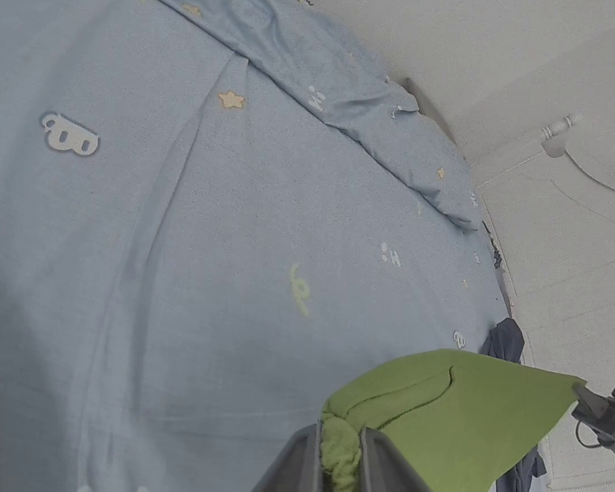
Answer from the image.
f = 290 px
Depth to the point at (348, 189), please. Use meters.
It's 0.428 m away.
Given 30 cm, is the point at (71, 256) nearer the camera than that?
Yes.
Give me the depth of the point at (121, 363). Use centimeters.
Its depth is about 15.5 cm.
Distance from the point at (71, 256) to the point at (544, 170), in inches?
approx 54.4 in
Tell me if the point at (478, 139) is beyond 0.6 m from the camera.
Yes.
